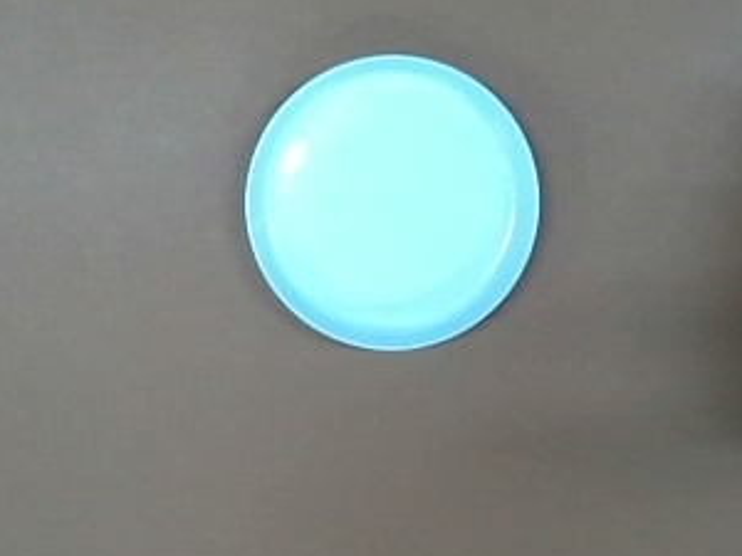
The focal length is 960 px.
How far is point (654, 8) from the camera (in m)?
0.604
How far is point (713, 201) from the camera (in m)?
0.618
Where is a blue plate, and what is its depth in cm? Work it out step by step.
Pixel: (394, 186)
Edge pixels: (392, 55), (392, 349)
Apparent size = 349 - 55 = 294 px
True size ≈ 18.5 cm
Distance from the camera = focal length · true size / apparent size = 960 · 18.5 / 294 = 60.4 cm
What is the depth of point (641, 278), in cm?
62.6
